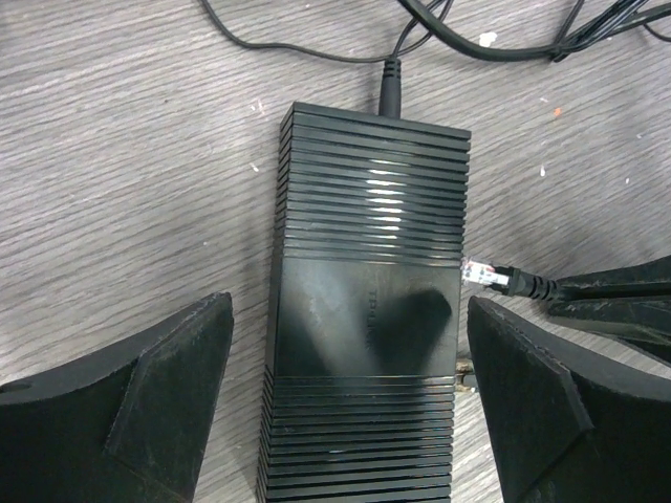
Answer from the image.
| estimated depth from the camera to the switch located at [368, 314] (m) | 0.15 |
